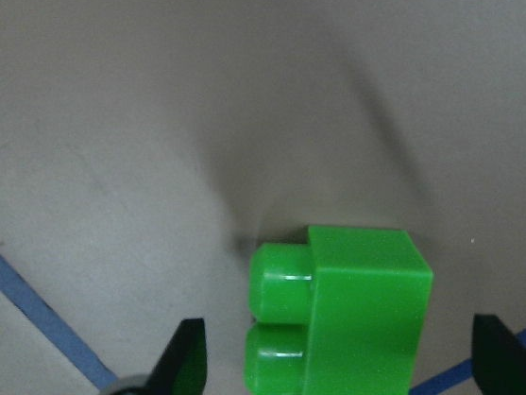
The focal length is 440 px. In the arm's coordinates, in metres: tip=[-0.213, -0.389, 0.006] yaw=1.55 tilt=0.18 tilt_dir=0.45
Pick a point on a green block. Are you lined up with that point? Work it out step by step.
Green block: pixel (338, 302)
Going straight down, the gripper lands at: (336, 326)
Error right in the image ~ -0.001 m
Error up in the image ~ 0.022 m
Image right, in the arm's axes = (cos(yaw), sin(yaw)) = (cos(1.55), sin(1.55)) = (0.021, 1.000)
Image up, in the arm's axes = (-sin(yaw), cos(yaw)) = (-1.000, 0.021)
Move = error right * image right + error up * image up = -0.001 * (0.021, 1.000) + 0.022 * (-1.000, 0.021) = (-0.022, -0.001) m
Goal = tip + move = (-0.213, -0.389) + (-0.022, -0.001) = (-0.235, -0.390) m
Distance to move = sqrt((-0.022)**2 + (-0.001)**2) = 0.022 m
Lined up (within 0.02 m)? 0.022 >= 0.02, so no
